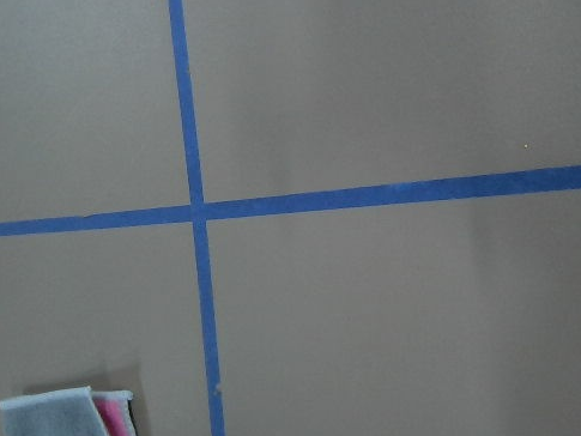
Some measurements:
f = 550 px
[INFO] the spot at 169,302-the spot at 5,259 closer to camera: the spot at 169,302
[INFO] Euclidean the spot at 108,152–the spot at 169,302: 106 millimetres
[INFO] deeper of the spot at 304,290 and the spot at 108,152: the spot at 108,152
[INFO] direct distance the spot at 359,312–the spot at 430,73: 125 millimetres
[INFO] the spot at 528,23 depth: 235 millimetres
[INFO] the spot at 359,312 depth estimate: 287 millimetres
